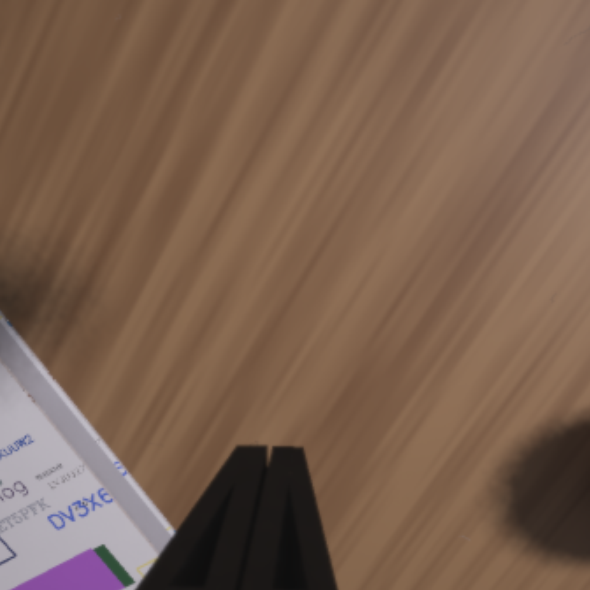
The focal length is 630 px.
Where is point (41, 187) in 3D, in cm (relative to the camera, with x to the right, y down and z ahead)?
(-6.8, -2.9, 17.4)

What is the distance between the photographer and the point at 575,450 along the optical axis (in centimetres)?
19.3

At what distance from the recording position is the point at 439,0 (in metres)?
0.15

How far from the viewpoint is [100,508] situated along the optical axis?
0.632ft

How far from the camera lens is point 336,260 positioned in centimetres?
17.6

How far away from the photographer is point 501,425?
0.19 metres

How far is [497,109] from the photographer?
6.26 inches

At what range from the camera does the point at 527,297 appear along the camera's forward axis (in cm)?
17.7

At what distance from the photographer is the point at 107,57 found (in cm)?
16.1

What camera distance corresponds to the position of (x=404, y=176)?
0.17 metres
